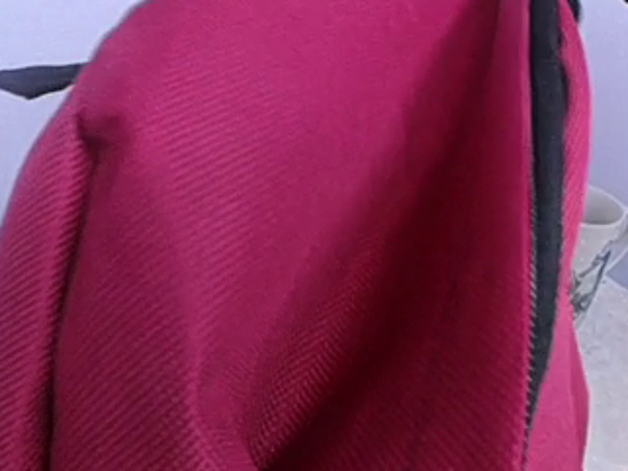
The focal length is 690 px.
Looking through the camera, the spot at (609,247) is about 62.3 cm away.
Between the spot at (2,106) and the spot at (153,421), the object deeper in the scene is the spot at (2,106).
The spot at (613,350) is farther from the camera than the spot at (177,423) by 58.1 cm.
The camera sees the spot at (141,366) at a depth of 8.2 cm.
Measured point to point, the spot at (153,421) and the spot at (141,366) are 0.7 cm apart.
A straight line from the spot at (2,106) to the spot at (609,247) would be 57.2 cm long.
